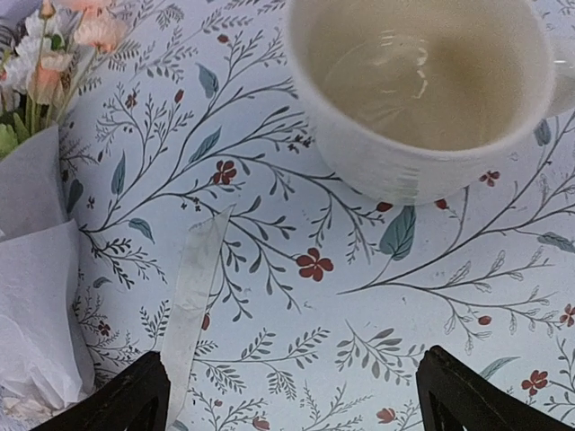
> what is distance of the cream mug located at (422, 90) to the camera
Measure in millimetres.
The depth is 148 millimetres.
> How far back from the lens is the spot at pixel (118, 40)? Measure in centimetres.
About 20.9 centimetres from the camera.
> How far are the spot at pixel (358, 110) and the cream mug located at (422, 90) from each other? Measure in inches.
~1.5 inches
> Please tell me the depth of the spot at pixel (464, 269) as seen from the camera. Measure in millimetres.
That's 143 millimetres.
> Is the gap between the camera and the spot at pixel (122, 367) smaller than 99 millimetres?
Nope.
